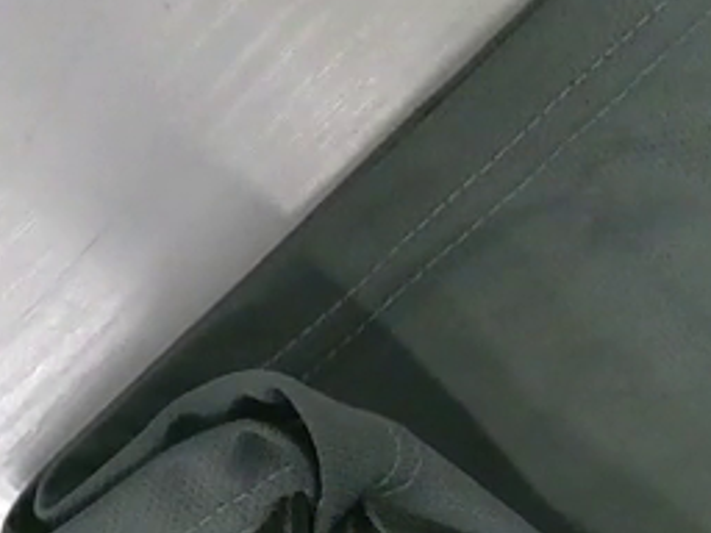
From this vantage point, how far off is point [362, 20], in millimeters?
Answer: 164 millimeters
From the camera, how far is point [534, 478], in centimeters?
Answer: 19.7 centimeters
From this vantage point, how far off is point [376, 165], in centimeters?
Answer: 17.3 centimeters
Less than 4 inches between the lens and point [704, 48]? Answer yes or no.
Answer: no
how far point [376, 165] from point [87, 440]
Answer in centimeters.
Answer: 6.6 centimeters
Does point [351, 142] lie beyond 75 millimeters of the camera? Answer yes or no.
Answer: yes
